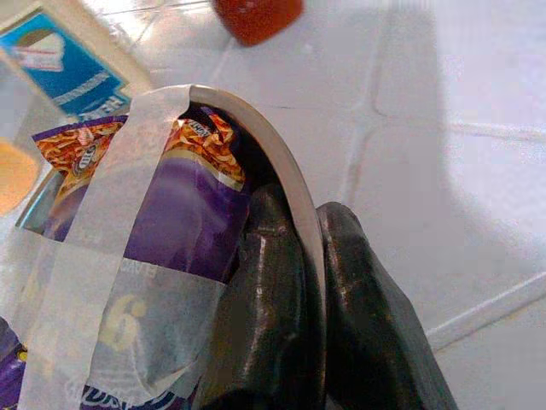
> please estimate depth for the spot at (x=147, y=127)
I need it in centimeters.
11.2 centimeters
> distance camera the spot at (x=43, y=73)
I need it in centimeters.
18.3 centimeters
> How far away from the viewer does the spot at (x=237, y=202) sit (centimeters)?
10.3 centimeters
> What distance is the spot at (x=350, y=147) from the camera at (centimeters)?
13.8 centimeters
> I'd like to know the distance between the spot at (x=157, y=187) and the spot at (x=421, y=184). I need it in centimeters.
8.6 centimeters
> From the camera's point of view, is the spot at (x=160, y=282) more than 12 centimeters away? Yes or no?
no
